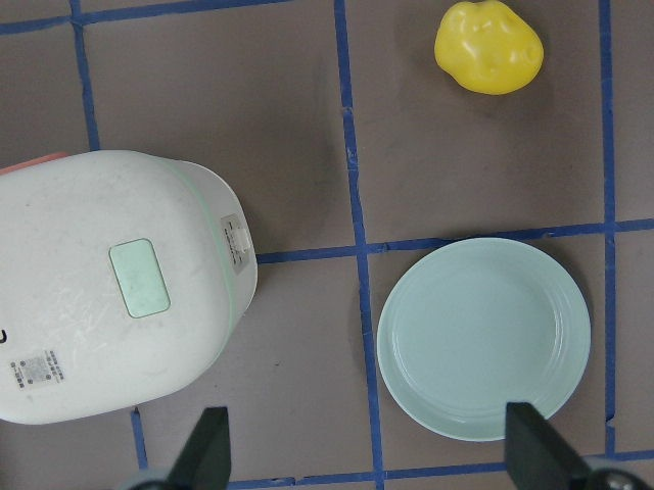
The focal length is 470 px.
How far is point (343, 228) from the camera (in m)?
0.458
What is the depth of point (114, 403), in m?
0.299
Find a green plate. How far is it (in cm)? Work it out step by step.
Location: (484, 324)
Edges: (385, 381), (580, 294)
Size in the image = √((580 - 385)² + (381 - 294)²) = 214 px
Real size ≈ 20.1 cm
Distance = focal length × real size / size in the image = 470 × 20.1 / 214 = 44.1 cm
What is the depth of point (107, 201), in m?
0.275
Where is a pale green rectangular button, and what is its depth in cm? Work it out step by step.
Location: (135, 262)
Edges: (128, 241), (150, 314)
Size in the image = √((150 - 128)² + (314 - 241)²) = 76 px
Real size ≈ 4.5 cm
Distance = focal length × real size / size in the image = 470 × 4.5 / 76 = 27.8 cm
